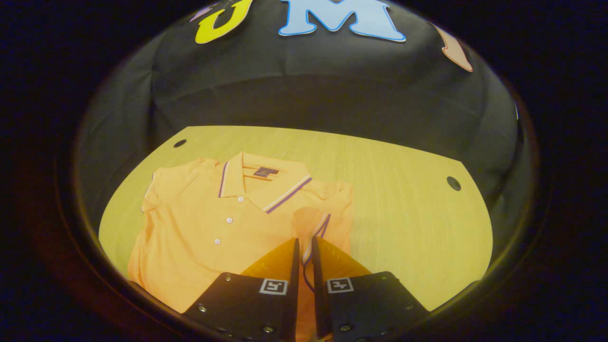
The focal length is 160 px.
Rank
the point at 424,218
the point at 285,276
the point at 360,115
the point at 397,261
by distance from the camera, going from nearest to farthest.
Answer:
the point at 285,276 → the point at 397,261 → the point at 424,218 → the point at 360,115

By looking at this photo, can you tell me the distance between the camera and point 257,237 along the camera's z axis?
18.0 centimetres

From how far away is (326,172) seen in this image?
279 mm

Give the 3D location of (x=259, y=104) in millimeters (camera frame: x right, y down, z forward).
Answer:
(-138, -244, 405)

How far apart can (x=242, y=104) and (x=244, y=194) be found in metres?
0.361

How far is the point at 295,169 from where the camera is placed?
279mm

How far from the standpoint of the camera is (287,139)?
14.55 inches

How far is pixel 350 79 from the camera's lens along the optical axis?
30.4cm

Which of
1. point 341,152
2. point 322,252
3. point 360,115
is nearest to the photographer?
point 322,252

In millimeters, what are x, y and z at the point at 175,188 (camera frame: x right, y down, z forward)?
(-277, 32, 236)

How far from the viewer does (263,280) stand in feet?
0.211

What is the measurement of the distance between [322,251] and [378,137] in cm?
38.7

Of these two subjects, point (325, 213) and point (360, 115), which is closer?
point (325, 213)

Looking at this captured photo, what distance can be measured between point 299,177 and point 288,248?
0.525ft

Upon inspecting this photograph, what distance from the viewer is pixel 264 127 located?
43.0 cm

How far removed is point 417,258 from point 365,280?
16.3 cm

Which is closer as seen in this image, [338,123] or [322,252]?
[322,252]

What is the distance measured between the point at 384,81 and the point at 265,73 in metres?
0.328

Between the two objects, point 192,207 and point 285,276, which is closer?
point 285,276

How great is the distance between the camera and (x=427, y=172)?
273mm

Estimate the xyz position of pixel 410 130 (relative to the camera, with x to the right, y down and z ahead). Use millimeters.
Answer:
(301, -143, 342)

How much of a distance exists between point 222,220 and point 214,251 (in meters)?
0.057

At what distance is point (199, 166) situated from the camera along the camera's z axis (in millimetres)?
262
